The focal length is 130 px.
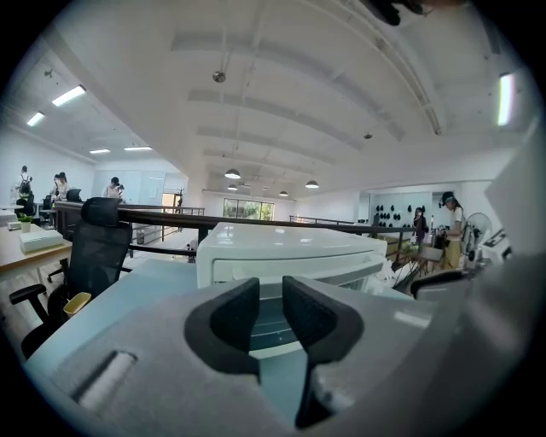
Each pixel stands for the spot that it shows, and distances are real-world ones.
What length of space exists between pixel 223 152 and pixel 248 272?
16.577 ft

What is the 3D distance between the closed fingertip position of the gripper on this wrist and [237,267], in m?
0.071

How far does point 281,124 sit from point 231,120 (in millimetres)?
1399

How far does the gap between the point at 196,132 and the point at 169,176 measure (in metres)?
1.940

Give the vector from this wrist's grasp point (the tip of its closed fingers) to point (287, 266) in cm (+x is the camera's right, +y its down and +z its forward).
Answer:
(1.3, 2.2, 6.6)

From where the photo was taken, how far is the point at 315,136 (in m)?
3.506

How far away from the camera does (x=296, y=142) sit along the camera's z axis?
393.6 centimetres

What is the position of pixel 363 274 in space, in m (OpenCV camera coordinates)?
(0.144, 0.096, 0.170)

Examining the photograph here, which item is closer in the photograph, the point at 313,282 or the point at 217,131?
the point at 313,282

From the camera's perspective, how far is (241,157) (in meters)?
4.546

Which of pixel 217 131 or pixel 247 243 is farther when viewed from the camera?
pixel 217 131

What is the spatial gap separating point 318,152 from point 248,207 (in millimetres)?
3810

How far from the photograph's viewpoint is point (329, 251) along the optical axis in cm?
20.3

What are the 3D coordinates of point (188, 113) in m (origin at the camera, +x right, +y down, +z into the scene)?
(-2.157, -2.624, 2.457)

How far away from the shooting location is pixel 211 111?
257.3cm

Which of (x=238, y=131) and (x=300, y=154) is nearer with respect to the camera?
(x=238, y=131)

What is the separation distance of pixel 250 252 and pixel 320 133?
4.291m

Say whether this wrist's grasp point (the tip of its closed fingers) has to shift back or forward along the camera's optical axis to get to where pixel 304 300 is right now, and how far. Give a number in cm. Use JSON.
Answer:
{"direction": "back", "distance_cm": 3.4}

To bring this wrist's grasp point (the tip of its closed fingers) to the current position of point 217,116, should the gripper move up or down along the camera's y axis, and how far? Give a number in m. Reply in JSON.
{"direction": "up", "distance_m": 2.658}

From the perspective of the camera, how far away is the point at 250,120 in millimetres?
3052

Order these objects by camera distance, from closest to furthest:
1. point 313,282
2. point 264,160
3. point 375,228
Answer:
1. point 313,282
2. point 375,228
3. point 264,160

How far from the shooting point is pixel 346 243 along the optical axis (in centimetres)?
22.9

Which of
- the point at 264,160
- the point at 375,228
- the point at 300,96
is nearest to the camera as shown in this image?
the point at 375,228

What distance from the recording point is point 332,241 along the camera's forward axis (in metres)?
0.246

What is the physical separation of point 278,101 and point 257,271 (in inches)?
139.88

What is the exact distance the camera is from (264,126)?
3.295 metres

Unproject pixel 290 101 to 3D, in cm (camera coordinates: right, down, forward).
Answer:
(41.6, -261.8, 238.7)
